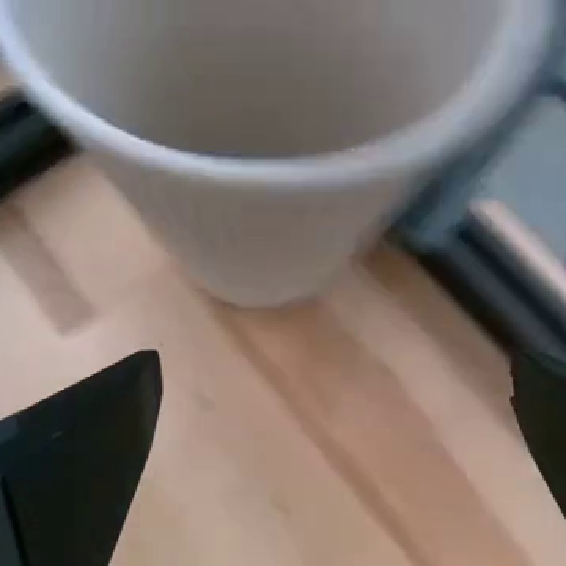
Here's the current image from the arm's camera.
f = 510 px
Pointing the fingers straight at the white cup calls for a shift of one centimetre left and five centimetres up.
